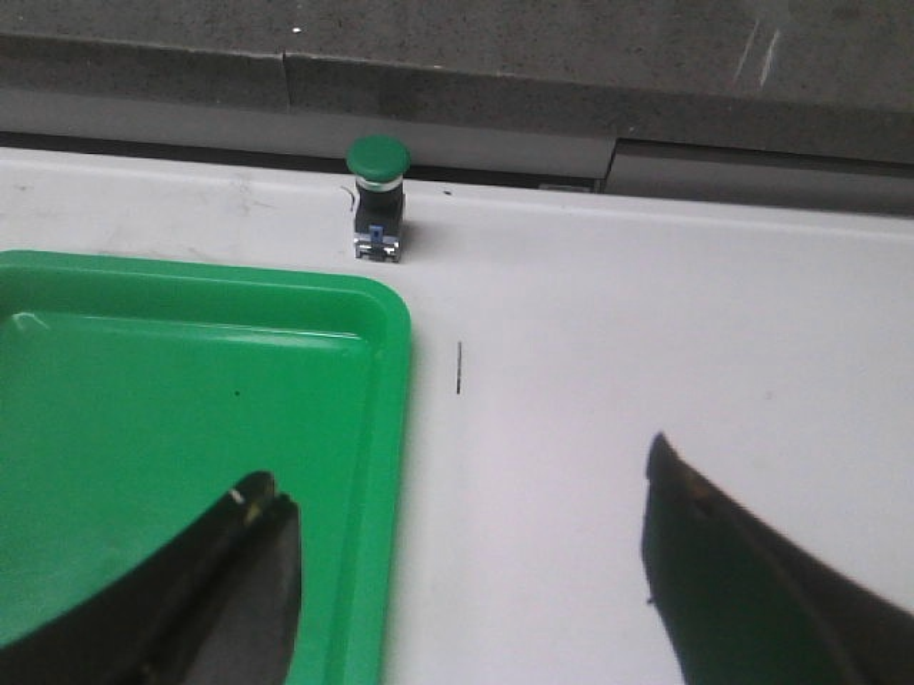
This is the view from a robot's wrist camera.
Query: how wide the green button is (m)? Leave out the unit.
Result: 0.036
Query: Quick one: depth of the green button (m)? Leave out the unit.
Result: 0.417
